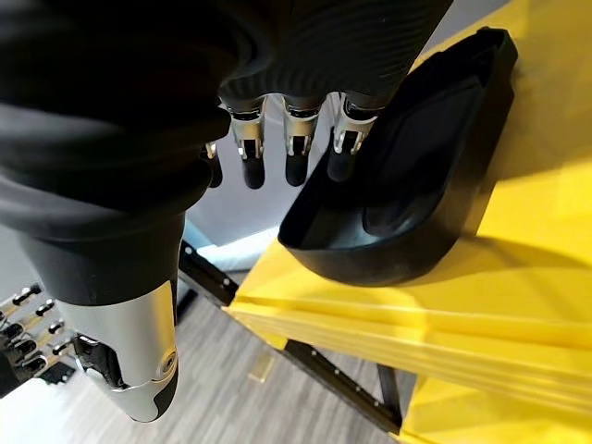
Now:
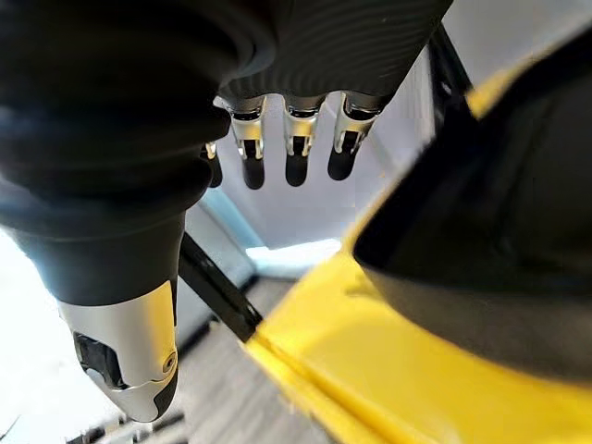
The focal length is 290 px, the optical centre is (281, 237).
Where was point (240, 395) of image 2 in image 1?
[210, 386]
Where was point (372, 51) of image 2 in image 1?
on the gripper
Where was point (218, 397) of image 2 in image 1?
[189, 394]
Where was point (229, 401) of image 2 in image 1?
[201, 395]
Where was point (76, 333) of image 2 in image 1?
on the gripper
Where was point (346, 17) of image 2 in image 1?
on the gripper
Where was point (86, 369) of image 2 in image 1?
on the gripper
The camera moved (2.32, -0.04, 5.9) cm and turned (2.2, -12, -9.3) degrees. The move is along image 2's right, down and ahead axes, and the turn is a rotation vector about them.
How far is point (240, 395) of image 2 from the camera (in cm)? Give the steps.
Same point in image 1: (210, 386)
Lens distortion: small
Without the rotation = (210, 386) rotated by (-2.2, 12, 9.3) degrees = (248, 386)
Shift in y = 386 − 395 = -9 px, too small to triangulate
Estimated depth ≈ 101.3 cm
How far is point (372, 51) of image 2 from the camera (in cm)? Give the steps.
Same point in image 1: it moves with the camera, so can't triangulate
Estimated depth ≈ 7.2 cm
